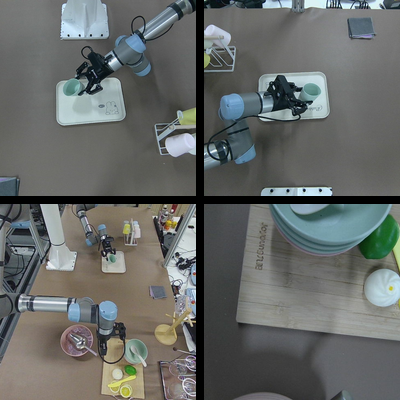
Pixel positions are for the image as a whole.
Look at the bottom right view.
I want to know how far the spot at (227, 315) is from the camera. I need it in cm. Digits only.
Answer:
31.2
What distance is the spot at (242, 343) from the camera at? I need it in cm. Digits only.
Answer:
31.8
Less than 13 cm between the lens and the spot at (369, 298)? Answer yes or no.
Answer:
No.
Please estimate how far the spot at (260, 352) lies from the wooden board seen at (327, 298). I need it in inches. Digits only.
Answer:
5.7
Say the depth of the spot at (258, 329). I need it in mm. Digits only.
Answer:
317
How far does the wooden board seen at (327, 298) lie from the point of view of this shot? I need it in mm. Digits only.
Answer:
305
